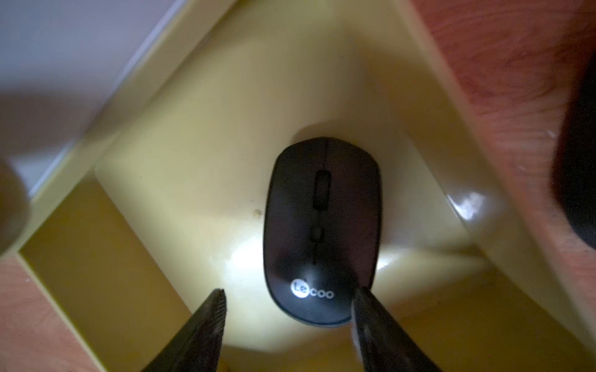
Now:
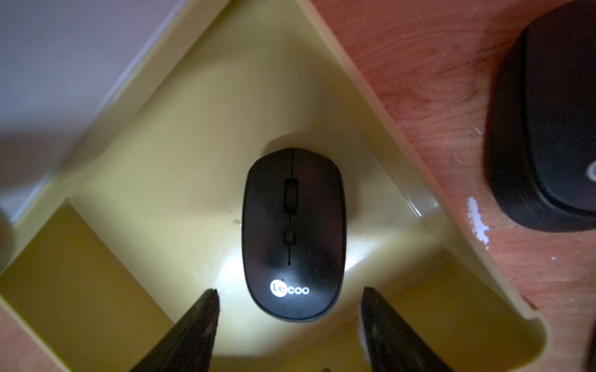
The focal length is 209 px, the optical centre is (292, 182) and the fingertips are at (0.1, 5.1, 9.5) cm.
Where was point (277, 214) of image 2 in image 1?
[305, 208]
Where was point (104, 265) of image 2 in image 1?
[124, 244]
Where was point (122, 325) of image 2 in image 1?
[138, 307]
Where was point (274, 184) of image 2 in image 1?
[304, 176]
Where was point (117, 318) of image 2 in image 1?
[133, 299]
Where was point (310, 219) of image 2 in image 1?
[341, 217]
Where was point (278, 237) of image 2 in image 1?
[304, 233]
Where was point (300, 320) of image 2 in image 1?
[319, 324]
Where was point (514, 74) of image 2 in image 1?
out of view
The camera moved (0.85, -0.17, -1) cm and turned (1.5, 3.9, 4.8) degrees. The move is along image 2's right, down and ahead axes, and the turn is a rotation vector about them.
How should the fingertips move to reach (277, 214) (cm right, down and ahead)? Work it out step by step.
Same point in image 1: (305, 208)
Lens distortion: small
Corrected for the turn = (305, 208) rotated by (-1.5, -3.9, -4.8) degrees = (293, 213)
Shift in x = 293 - 277 = 16 px
Pixels from centre = 293 - 292 = 1 px
Depth = (focal length * move right - pixels from centre * move ahead) / shift = (209 * 0.85 - 1 * (-1)) / 16 = (177.65 - (-1)) / 16 = 178.65 / 16 = 11.2 cm
Right of the camera = (x - centre x) * depth / focal length = (277 - 292) * 11.2 / 209 = -0.8 cm
Down from the camera = (y - centre y) * depth / focal length = (214 - 182) * 11.2 / 209 = 1.7 cm
Offset = (right, down, depth) - fingertips = (-0.8, 1.7, 11.2) - (0.1, 5.1, 9.5) = (-0.9, -3.4, 1.7) cm
Between the fingers? no
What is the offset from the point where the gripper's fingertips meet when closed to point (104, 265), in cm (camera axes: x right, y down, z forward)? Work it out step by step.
Same point in image 1: (124, 244)
Lens distortion: small
Corrected for the turn = (124, 244) rotated by (-1.5, -3.9, -4.8) degrees = (104, 269)
Shift in y = 269 - 265 = 4 px, too small to triangulate
Depth: about 15.2 cm
Right of the camera: about -13.7 cm
Down from the camera: about 5.7 cm
Offset = (right, down, depth) - fingertips = (-13.7, 5.7, 15.2) - (0.1, 5.1, 9.5) = (-13.8, 0.6, 5.7) cm
Between the fingers? no
